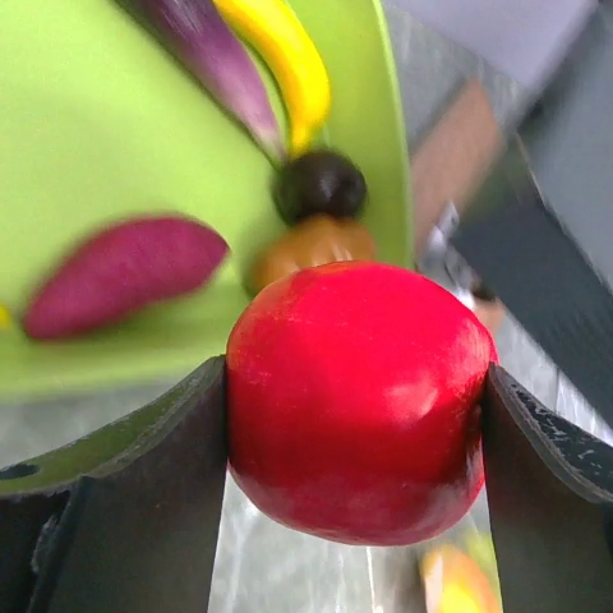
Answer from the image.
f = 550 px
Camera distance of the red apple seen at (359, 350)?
That's 11.9 cm.
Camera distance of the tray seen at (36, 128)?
That's 29.2 cm.
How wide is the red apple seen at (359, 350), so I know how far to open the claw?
About 5.7 cm across.
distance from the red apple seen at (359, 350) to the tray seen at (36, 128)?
About 27.2 cm.
